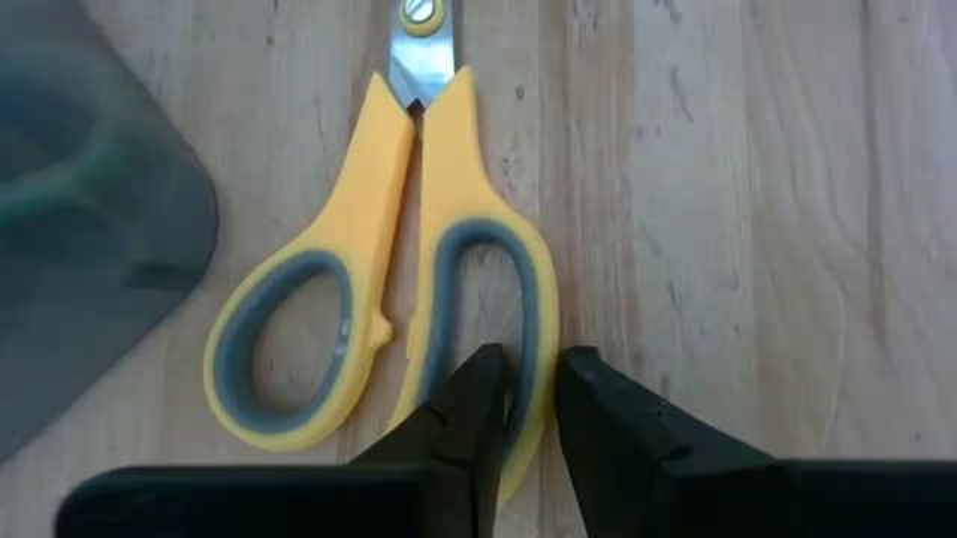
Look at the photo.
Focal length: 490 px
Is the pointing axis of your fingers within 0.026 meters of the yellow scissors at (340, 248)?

no

